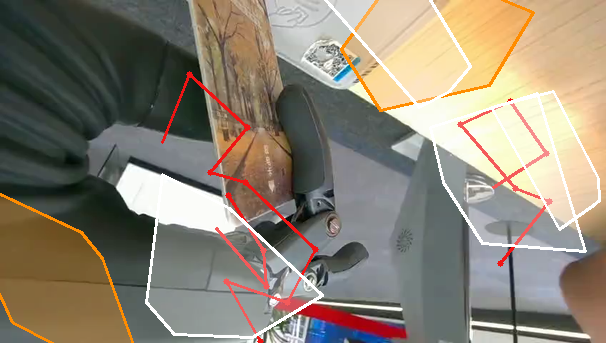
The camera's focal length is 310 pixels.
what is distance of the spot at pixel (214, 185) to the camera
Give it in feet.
~6.8 ft
